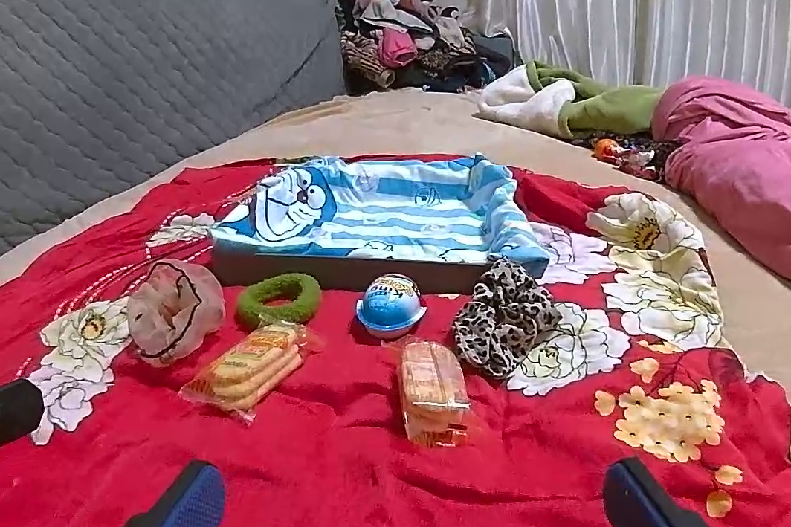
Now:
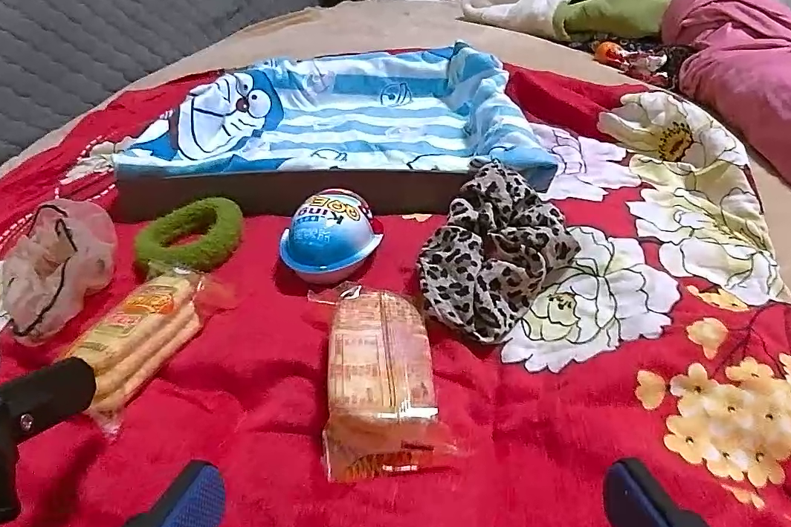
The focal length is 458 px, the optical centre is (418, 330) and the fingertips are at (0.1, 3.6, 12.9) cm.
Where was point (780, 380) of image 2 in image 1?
[697, 395]
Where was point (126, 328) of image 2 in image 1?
[259, 354]
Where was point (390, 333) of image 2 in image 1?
[439, 365]
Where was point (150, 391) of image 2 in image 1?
[271, 398]
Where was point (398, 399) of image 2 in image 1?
[447, 397]
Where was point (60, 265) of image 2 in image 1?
[184, 310]
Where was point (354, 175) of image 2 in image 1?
[405, 264]
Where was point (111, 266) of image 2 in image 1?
[224, 315]
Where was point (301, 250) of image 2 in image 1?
[373, 314]
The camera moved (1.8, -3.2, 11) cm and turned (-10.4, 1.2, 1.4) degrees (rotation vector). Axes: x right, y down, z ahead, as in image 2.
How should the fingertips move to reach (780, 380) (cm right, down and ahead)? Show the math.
Same point in image 1: (697, 395)
Lens distortion: too large to triangulate
Depth by eye ≈ 15.6 cm
Right of the camera ≈ 16.2 cm
Down from the camera ≈ 2.2 cm
From the fingertips = (right, down, depth) - fingertips = (16.2, 2.2, 15.6) - (0.1, 3.6, 12.9) = (16.1, -1.4, 2.7) cm
Would the fingertips close on that exact spot? no
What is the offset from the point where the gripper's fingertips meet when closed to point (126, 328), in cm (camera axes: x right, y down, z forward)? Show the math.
Same point in image 1: (259, 354)
Lens distortion: too large to triangulate
Depth by eye ≈ 17.2 cm
Right of the camera ≈ -12.8 cm
Down from the camera ≈ -0.1 cm
From the fingertips = (right, down, depth) - fingertips = (-12.8, -0.1, 17.2) - (0.1, 3.6, 12.9) = (-12.9, -3.7, 4.3) cm
Would the fingertips close on that exact spot? no
